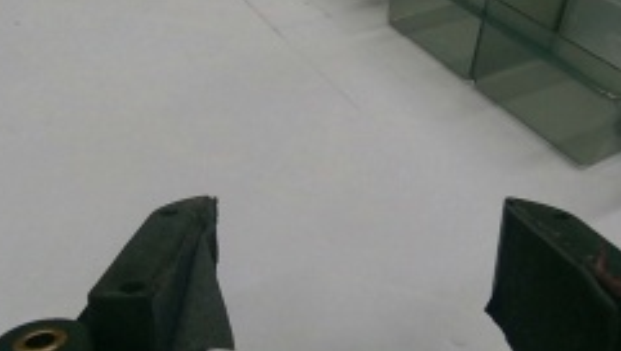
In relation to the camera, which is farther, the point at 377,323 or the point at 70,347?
the point at 377,323

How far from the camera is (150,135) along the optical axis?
0.725 ft

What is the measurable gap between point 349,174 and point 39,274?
10.9 cm

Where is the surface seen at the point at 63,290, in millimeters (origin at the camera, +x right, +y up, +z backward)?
(-75, -35, -167)

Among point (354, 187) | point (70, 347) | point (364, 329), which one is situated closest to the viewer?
point (70, 347)

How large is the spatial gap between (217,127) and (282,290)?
0.273ft

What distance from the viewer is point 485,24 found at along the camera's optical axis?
223mm

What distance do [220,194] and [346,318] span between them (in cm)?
6.6

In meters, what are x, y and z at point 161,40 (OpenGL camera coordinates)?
(-0.072, 0.065, -0.273)

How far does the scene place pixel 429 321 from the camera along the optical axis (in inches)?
6.32

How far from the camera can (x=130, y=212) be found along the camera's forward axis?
0.191 meters

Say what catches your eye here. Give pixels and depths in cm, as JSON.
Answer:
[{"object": "box", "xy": [593, 21], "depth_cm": 23.5}]

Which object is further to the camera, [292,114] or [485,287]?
[292,114]

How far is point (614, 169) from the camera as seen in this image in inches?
8.28

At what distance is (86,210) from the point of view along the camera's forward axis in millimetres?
191

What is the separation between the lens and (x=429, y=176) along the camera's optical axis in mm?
206

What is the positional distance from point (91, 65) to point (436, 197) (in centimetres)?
16.6

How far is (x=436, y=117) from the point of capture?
23.1 centimetres
